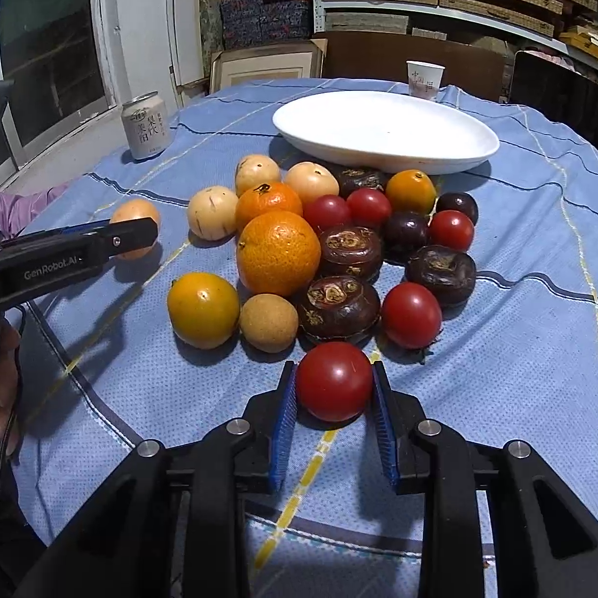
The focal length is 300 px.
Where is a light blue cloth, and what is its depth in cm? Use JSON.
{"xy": [533, 361], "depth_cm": 13.6}
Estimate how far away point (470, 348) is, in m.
0.14
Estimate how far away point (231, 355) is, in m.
0.14
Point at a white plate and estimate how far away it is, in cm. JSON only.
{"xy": [391, 133], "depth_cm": 32.5}
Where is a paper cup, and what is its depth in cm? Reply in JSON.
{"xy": [424, 77], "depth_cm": 43.3}
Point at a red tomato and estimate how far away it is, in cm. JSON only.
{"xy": [334, 379], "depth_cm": 10.4}
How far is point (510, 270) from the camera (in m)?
0.18
